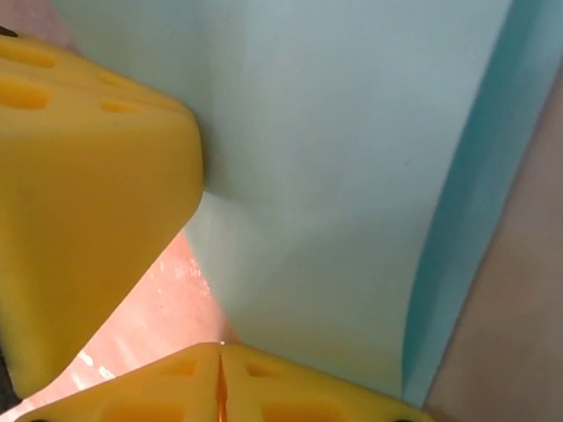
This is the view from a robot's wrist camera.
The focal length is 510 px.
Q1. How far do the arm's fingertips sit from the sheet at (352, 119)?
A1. It's 0.055 meters.

